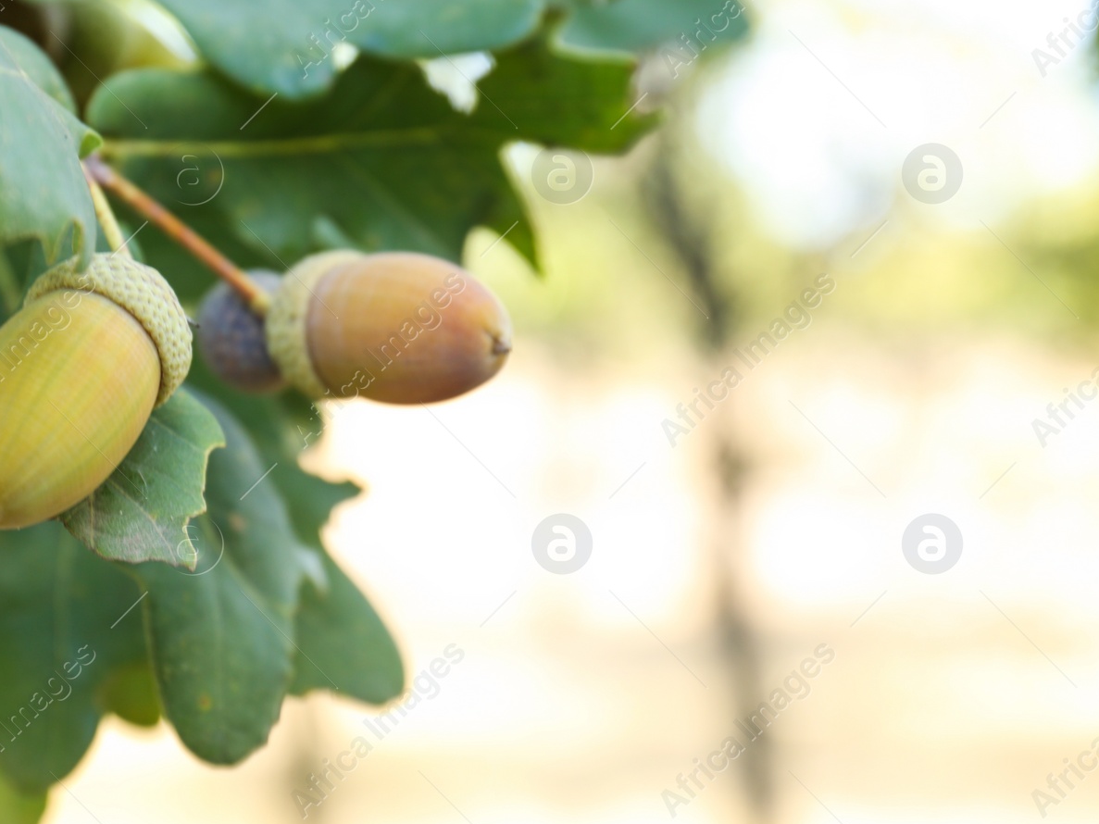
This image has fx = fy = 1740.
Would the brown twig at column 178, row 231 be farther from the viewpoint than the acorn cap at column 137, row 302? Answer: Yes.
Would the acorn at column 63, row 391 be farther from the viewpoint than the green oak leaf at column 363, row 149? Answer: No.
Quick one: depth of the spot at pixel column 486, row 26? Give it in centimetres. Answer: The spot at pixel column 486, row 26 sits about 20.7 centimetres away.
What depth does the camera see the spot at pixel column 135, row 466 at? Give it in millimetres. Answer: Depth: 158 millimetres.
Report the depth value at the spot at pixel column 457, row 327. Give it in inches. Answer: About 7.0 inches from the camera.
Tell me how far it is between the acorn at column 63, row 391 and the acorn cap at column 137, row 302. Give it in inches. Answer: approx 0.5 inches
